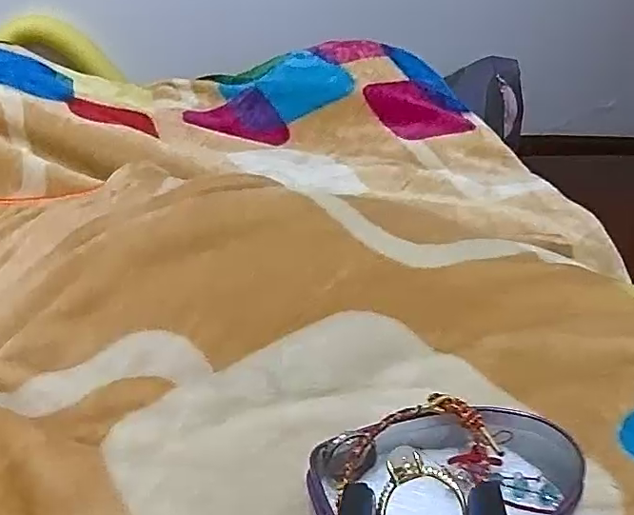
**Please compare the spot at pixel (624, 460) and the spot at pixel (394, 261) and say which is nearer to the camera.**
spot at pixel (624, 460)

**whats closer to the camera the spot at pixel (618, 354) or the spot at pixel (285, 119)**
spot at pixel (618, 354)

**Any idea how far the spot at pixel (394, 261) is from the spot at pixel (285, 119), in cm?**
42.0

